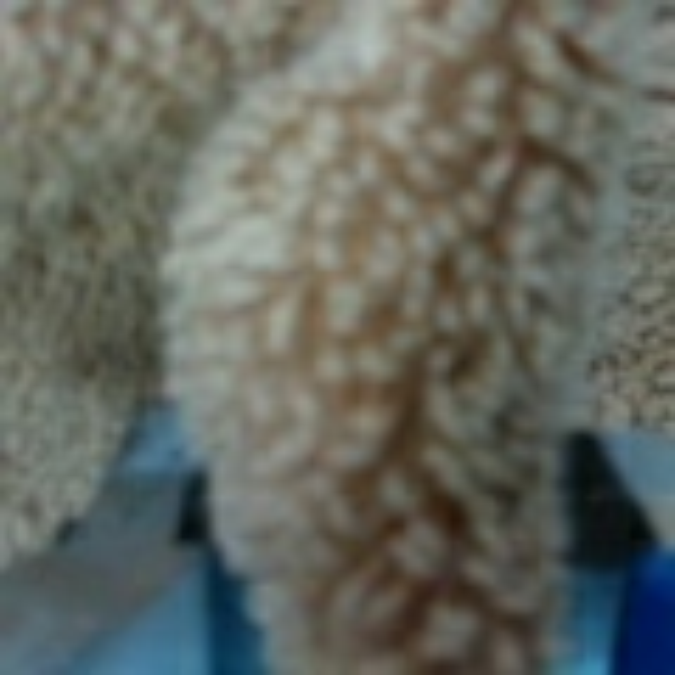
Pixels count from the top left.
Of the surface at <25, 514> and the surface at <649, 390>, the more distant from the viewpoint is the surface at <25, 514>.
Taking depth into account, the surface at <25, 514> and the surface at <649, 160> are 9.5 centimetres apart.
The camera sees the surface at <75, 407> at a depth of 12.5 centimetres.
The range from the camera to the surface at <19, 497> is 12.4 centimetres.
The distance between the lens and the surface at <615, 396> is 9.8 centimetres.
